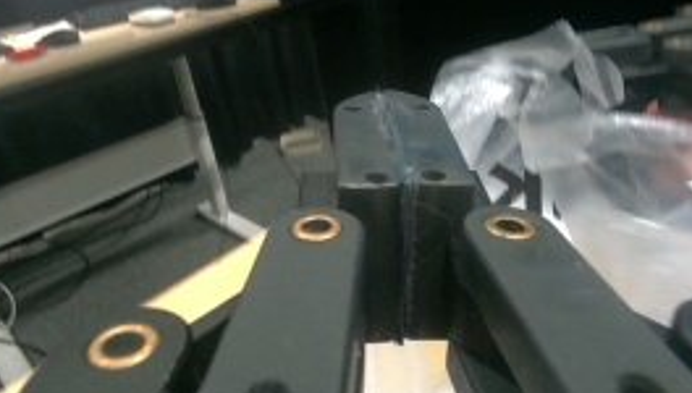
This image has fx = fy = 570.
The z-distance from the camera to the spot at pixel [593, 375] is 5 cm.
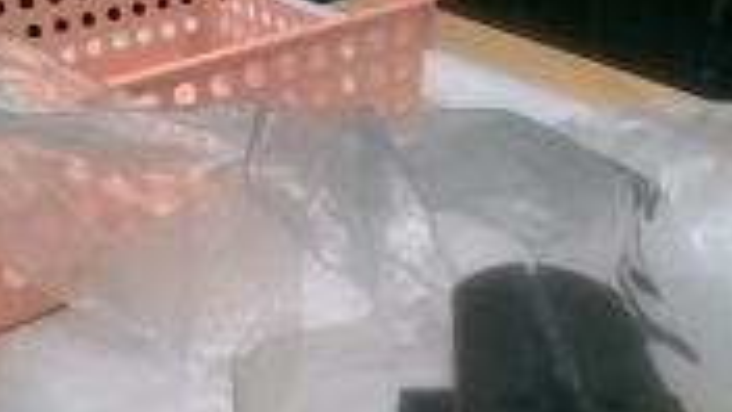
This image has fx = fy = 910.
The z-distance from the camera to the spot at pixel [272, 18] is 52 cm.
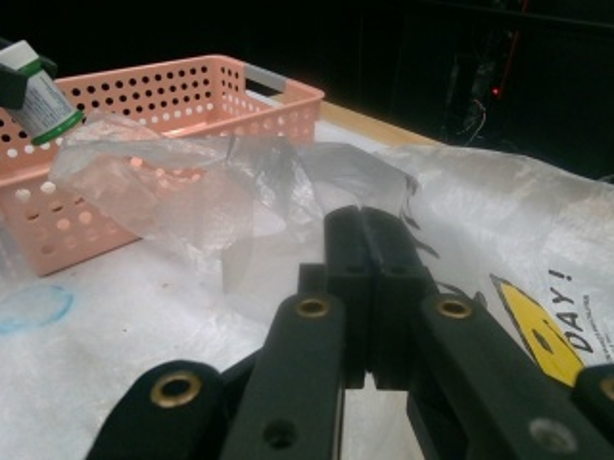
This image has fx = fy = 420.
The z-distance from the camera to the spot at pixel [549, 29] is 89 cm.
